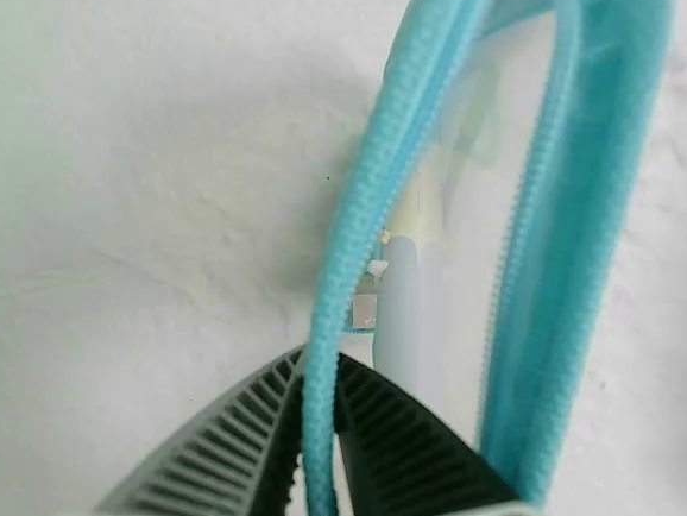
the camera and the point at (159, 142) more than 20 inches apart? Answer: no
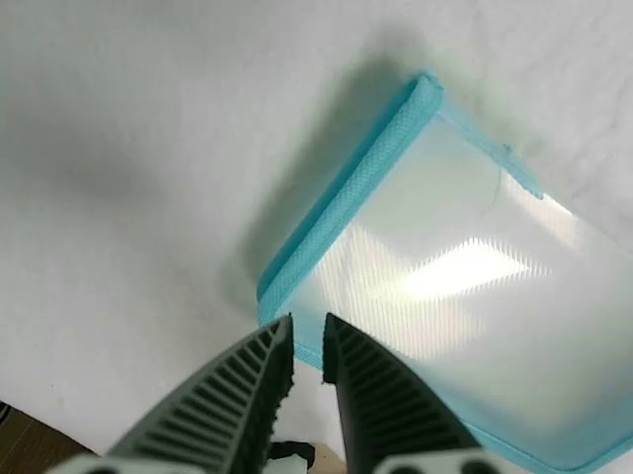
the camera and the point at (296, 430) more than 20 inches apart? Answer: no
